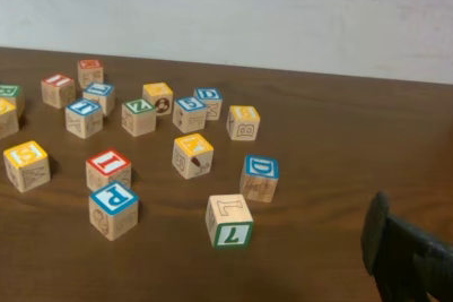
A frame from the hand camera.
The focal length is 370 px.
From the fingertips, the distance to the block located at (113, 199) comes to 20.6cm.
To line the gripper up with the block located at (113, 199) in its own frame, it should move 5.1cm left and 11.0cm down.
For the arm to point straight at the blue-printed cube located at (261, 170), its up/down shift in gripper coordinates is 11.6cm down.
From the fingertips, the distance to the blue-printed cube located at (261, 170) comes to 26.1cm.
